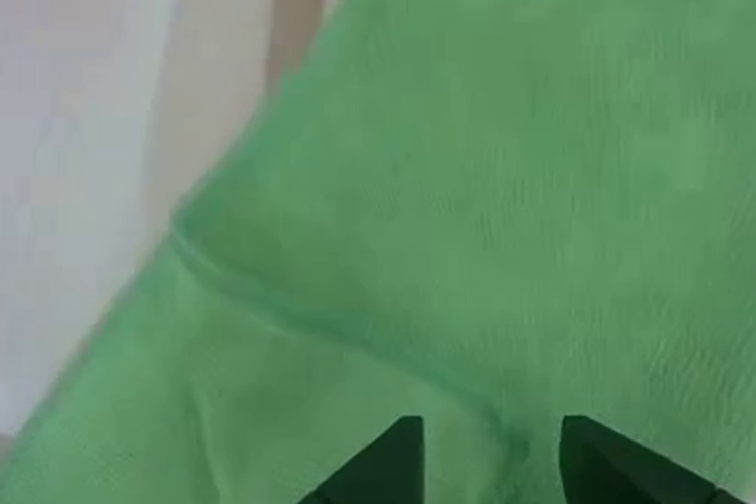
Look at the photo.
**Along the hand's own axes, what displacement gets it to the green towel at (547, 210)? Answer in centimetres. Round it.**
right by 2 / up by 3 / forward by 6

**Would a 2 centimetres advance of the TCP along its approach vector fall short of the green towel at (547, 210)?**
yes

